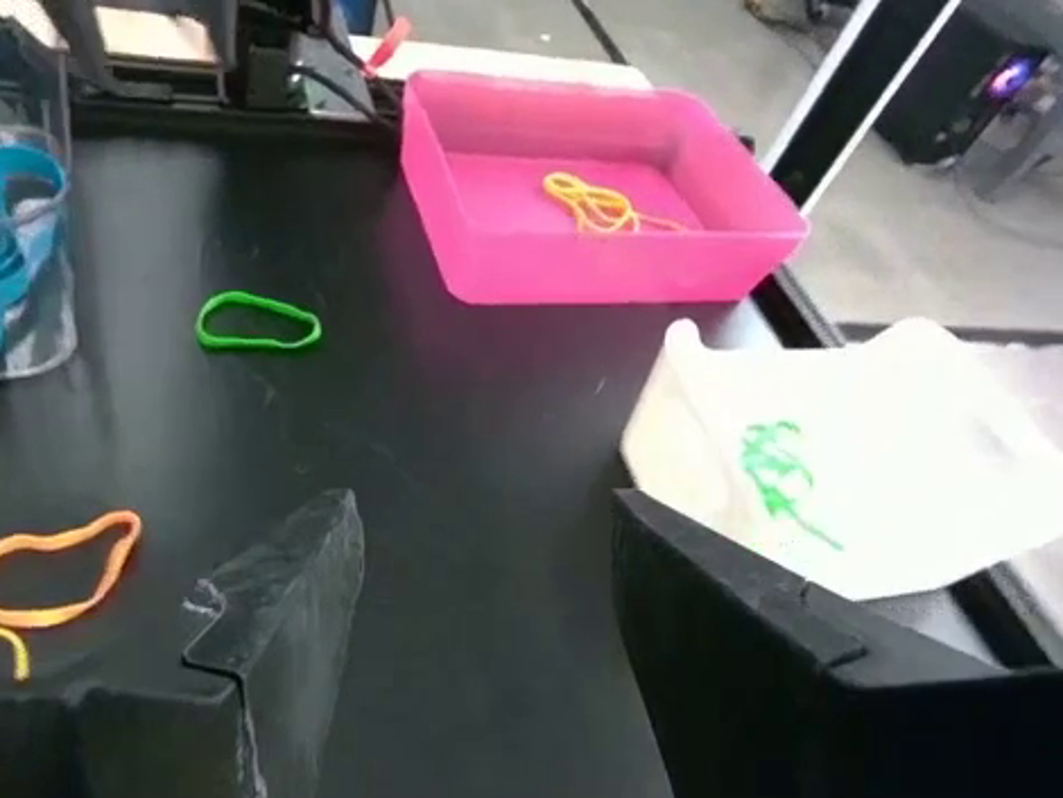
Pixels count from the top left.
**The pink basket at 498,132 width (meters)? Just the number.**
0.26

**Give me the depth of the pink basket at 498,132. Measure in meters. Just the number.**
0.58

